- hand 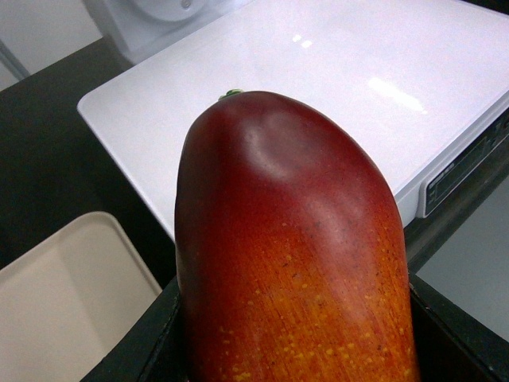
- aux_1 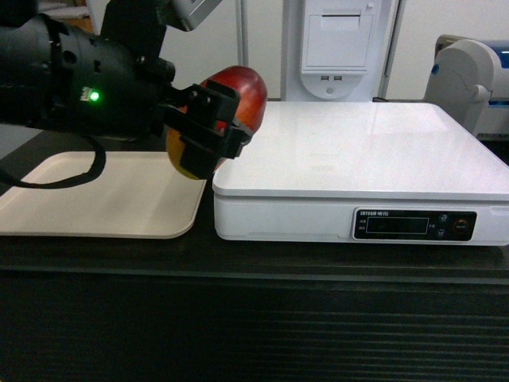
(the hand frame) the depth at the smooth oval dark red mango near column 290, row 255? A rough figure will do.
6 cm

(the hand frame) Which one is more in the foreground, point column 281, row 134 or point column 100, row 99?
Point column 281, row 134

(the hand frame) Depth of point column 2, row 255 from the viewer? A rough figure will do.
33 cm

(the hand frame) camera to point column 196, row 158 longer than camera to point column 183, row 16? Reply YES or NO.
NO

